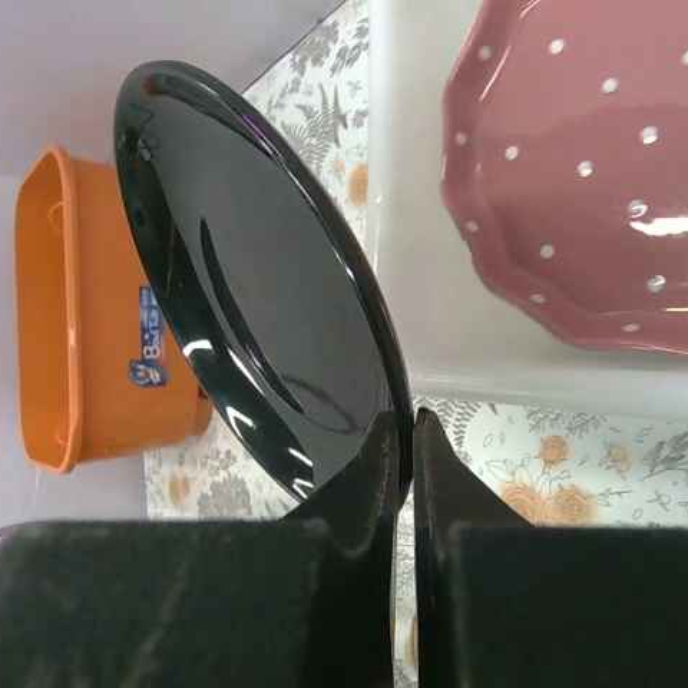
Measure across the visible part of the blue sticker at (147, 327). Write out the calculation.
Physical span ≈ 11.7 cm
Opposite edges: (147, 287), (147, 386)
Span in pixels = 386 - 287 = 99 px
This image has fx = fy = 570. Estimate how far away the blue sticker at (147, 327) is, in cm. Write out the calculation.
Distance = focal length × physical span / span in pixels = 570 × 11.7 / 99 = 67.4 cm
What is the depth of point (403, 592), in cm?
7.4
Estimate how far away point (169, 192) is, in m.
0.19
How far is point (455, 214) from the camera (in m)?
0.28
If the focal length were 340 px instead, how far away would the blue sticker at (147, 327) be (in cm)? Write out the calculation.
Distance = focal length × physical span / span in pixels = 340 × 11.7 / 99 = 40.2 cm
